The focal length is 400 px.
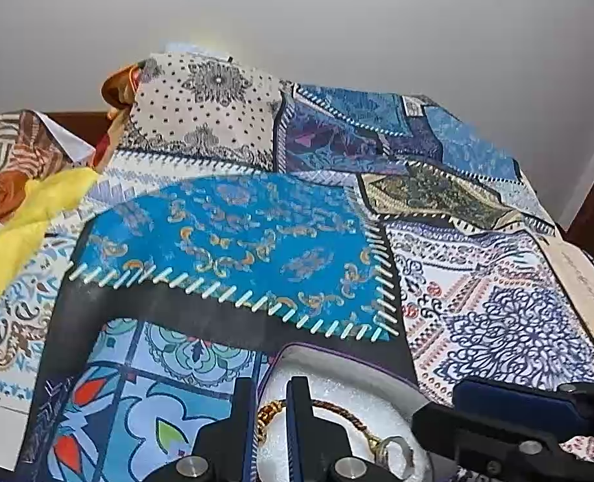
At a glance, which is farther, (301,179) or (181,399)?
(301,179)

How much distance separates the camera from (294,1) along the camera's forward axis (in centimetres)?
123.1

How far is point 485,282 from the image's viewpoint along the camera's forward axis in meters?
0.299

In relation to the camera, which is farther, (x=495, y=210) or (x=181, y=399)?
(x=495, y=210)

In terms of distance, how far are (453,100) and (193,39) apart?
3.497 feet

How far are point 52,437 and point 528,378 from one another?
0.258 m

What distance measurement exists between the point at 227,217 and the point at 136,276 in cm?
9.1

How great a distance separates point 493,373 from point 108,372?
8.63 inches

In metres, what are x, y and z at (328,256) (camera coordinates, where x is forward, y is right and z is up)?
(0.295, 0.023, -0.012)

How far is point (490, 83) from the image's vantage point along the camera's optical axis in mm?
1505

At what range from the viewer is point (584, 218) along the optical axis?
184.7 cm

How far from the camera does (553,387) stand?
0.617 feet

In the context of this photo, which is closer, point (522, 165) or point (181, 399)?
point (181, 399)

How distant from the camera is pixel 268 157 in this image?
0.551 meters

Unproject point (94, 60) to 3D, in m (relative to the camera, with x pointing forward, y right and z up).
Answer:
(1.208, -0.713, 0.680)

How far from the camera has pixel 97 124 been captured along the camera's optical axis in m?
0.773

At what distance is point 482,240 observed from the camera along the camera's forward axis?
0.366 metres
